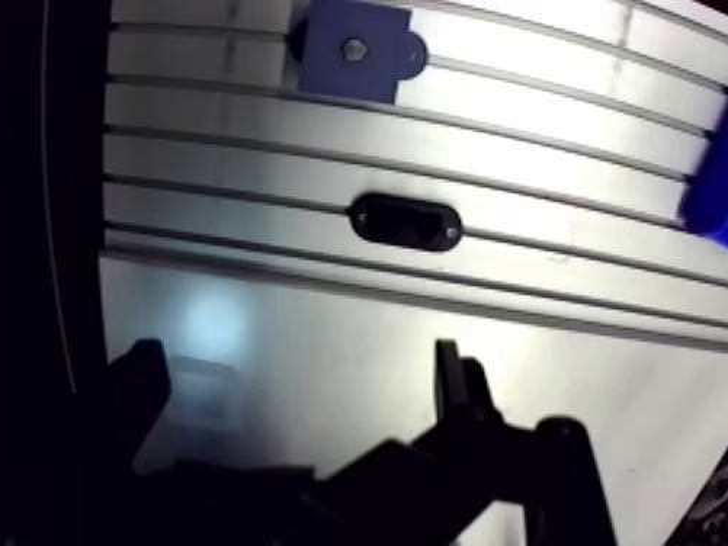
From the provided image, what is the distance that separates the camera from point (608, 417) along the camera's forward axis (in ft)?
1.933

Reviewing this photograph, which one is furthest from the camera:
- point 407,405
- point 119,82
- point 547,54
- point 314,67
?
point 407,405

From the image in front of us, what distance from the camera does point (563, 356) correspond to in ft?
1.828

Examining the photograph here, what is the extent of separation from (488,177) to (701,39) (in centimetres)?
25.4

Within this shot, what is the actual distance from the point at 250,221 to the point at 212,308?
0.326 feet

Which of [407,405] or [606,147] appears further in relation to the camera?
[407,405]

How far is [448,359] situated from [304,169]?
1.248 ft

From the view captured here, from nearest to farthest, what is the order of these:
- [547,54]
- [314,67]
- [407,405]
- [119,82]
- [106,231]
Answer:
[314,67] → [547,54] → [119,82] → [106,231] → [407,405]

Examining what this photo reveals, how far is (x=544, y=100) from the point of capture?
0.462 meters

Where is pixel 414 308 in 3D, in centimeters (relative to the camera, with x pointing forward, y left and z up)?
(53.7, -4.9, -3.4)

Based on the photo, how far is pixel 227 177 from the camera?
1.662 ft

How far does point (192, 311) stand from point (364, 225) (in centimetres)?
20.0

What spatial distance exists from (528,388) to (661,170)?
0.890ft

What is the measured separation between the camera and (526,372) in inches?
22.37

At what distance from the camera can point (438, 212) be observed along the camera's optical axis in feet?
1.640

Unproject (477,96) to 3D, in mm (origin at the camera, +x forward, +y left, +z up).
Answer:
(465, -98, 155)

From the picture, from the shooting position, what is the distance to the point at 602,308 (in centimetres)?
54.6

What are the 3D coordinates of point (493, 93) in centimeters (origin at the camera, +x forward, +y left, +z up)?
(46.2, -11.2, 15.8)

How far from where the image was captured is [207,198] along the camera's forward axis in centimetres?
51.6

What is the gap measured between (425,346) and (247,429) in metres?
0.230

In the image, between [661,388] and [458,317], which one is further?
[661,388]

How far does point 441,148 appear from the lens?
1.597ft

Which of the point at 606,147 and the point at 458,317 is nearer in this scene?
the point at 606,147
